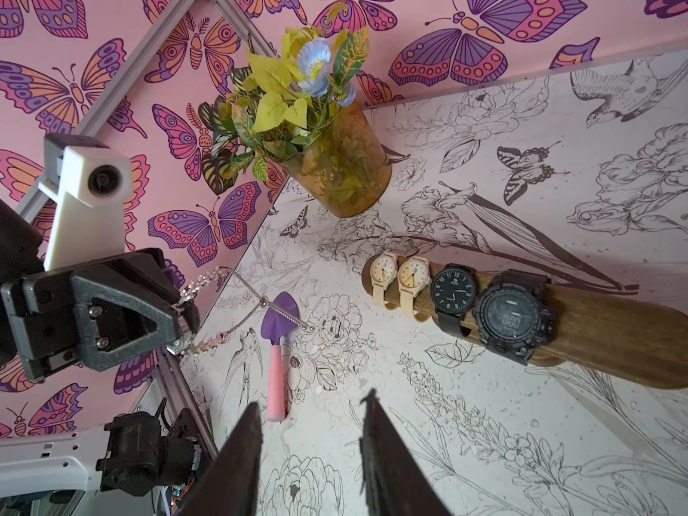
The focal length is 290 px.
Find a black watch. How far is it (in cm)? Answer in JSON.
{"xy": [514, 317], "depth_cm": 22.2}
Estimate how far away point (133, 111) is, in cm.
61.5
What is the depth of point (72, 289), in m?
0.18
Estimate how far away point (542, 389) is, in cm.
26.7
